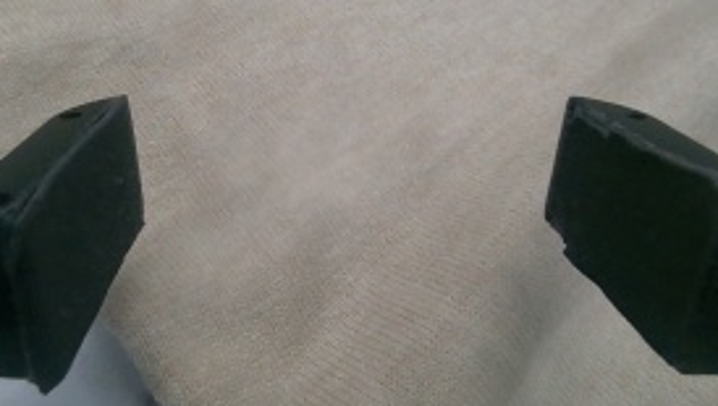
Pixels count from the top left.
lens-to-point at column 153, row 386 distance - 98 millimeters
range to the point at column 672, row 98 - 162 millimeters
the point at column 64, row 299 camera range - 75 millimeters
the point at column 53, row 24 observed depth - 126 millimeters
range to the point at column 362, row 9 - 153 millimeters
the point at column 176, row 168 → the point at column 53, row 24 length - 48 millimeters
